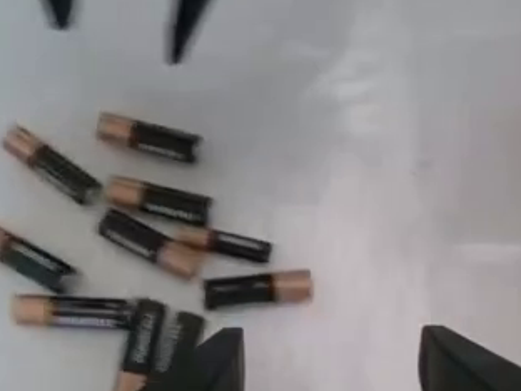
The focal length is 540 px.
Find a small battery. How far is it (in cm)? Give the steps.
Position in the image: (167, 142)
Edges: (99, 125), (198, 150)
Apparent size = √((198 − 99)² + (150 − 125)²) = 102 px
Real size ≈ 4.8 cm
Depth = focal length × real size ÷ apparent size = 540 × 4.8 ÷ 102 = 25.4 cm
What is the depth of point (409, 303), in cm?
25.3
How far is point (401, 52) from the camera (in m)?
0.284
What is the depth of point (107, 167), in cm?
26.2
